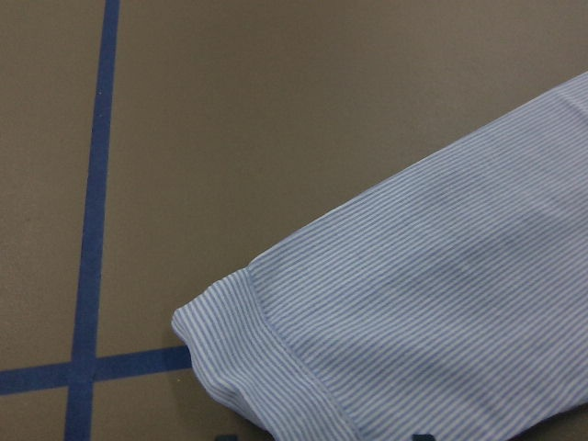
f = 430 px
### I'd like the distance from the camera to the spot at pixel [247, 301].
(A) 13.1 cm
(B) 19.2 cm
B

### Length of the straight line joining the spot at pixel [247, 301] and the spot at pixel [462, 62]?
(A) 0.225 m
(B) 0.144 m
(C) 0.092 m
A

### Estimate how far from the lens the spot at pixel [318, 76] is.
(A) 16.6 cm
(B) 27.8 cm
B

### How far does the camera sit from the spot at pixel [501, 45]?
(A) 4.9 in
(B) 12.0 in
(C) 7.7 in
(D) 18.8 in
B

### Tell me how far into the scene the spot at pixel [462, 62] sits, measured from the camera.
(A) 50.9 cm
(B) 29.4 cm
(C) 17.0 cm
B

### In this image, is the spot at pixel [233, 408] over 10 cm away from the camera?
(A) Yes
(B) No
A

